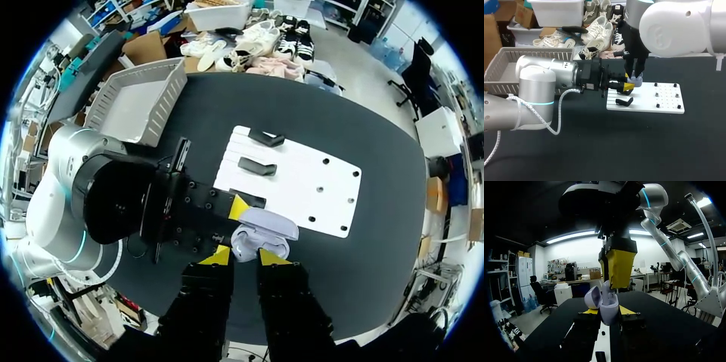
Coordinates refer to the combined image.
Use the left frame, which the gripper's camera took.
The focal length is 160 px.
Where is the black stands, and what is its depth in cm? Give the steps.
Location: (257, 165)
Edges: (239, 163), (275, 171)
Apparent size = √((275 - 239)² + (171 - 163)²) = 37 px
Actual size ≈ 6.6 cm
Depth = focal length × actual size / apparent size = 160 × 6.6 / 37 = 28.5 cm
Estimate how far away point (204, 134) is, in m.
0.326
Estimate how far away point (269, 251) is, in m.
0.122
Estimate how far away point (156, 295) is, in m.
0.300
